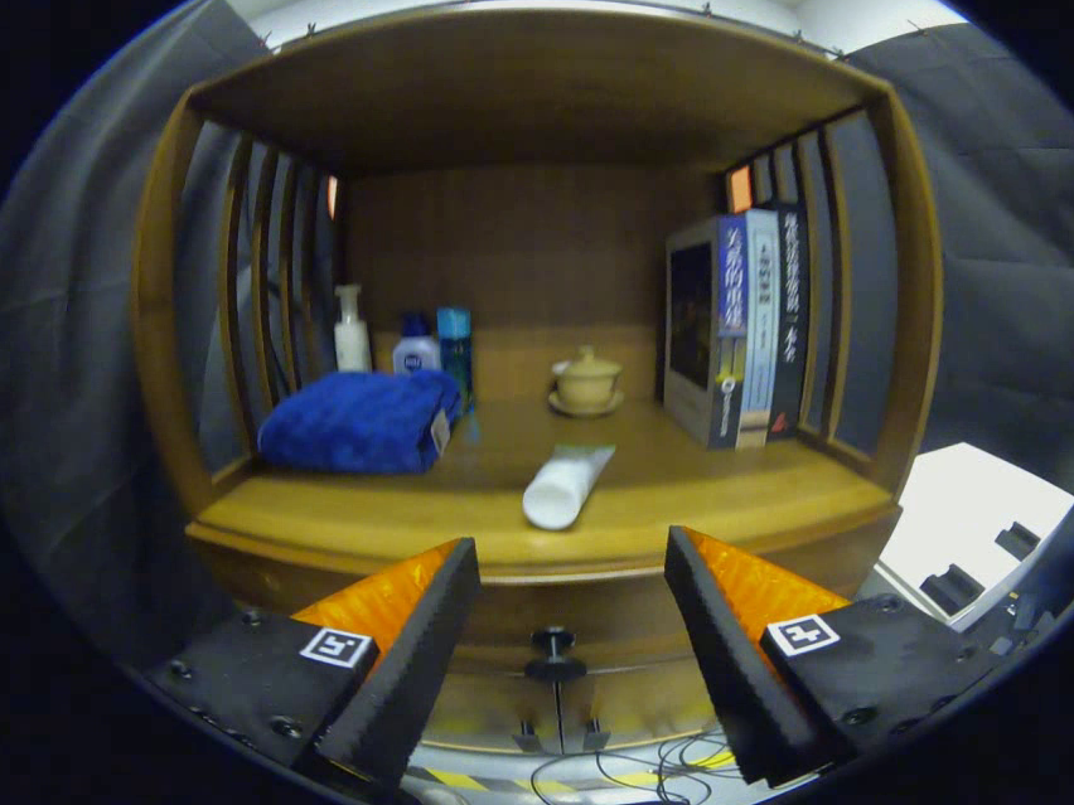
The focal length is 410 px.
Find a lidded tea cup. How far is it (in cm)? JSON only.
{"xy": [588, 383], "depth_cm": 46.8}
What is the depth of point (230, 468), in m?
0.265
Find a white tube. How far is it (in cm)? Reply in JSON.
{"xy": [565, 484], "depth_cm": 24.1}
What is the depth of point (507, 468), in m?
0.342
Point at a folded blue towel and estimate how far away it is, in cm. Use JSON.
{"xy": [362, 421], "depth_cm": 31.7}
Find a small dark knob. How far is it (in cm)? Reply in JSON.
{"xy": [552, 639], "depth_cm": 21.4}
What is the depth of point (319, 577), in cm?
19.5
